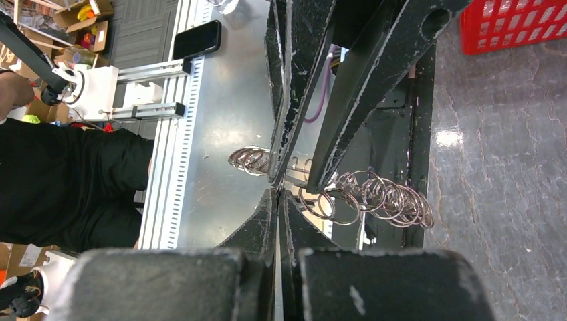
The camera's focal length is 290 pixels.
### The point at [179, 108] or the point at [373, 142]: which one is nearer the camera?
The point at [373, 142]

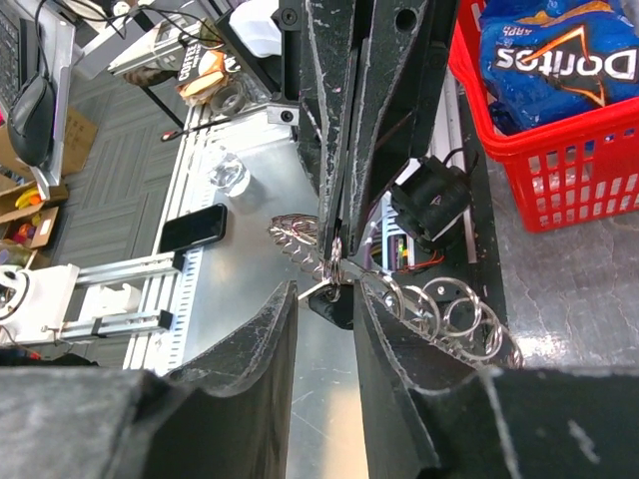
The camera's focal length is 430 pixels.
### The point at [467, 177] or the point at [488, 167]: which one is nearer the camera?
The point at [467, 177]

